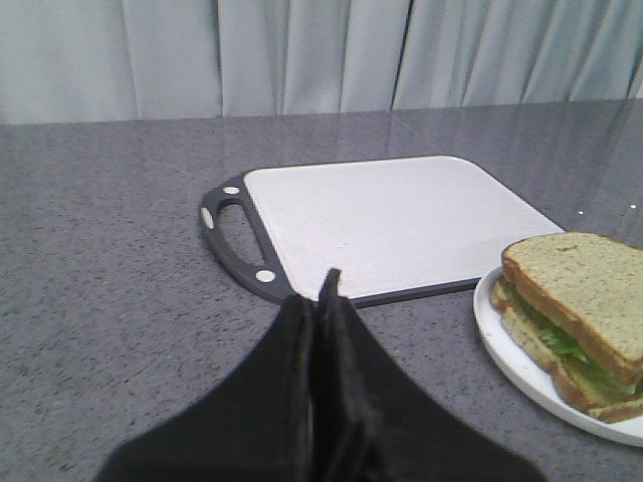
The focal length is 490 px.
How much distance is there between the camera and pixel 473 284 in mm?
433

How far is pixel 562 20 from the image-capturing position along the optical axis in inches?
33.41

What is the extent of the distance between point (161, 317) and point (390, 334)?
0.573 ft

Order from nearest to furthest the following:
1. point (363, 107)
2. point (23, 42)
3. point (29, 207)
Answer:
point (29, 207), point (23, 42), point (363, 107)

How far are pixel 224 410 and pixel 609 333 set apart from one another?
30.5cm

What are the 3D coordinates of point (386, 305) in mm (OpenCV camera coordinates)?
(53, 72, 408)

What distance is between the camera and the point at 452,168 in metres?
0.64

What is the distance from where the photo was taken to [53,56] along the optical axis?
0.62 m

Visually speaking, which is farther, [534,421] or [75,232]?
[75,232]

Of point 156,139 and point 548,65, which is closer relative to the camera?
point 156,139

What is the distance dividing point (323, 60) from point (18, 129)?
16.79 inches

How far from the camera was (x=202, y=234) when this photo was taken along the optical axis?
0.47 metres

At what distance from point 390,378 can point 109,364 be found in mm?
304

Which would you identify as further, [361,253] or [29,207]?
[29,207]

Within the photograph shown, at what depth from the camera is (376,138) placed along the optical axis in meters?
0.72

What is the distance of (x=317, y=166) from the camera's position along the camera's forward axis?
1.997ft

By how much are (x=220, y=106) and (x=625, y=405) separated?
0.61m

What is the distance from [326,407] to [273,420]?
30mm

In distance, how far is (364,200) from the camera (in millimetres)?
544

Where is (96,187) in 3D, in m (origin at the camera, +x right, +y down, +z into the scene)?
(-0.241, -0.034, 0.530)

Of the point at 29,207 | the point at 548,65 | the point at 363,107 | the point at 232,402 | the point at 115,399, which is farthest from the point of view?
the point at 548,65

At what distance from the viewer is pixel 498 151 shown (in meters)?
0.72

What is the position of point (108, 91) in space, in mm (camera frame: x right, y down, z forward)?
(-287, -170, 664)
